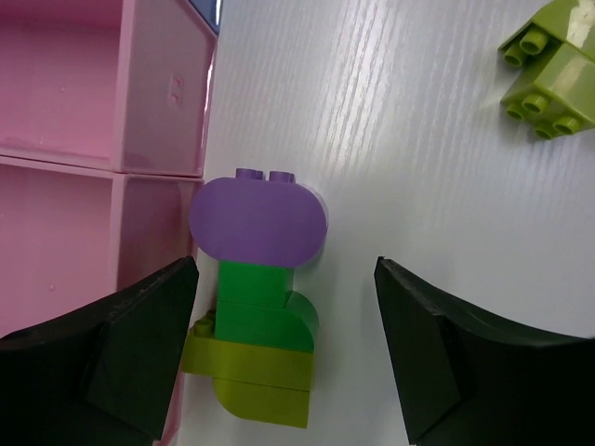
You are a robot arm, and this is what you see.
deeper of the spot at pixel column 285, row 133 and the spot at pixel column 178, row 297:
The spot at pixel column 285, row 133
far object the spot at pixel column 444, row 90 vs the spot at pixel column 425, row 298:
The spot at pixel column 444, row 90
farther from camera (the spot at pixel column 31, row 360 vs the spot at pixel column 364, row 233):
The spot at pixel column 364, row 233
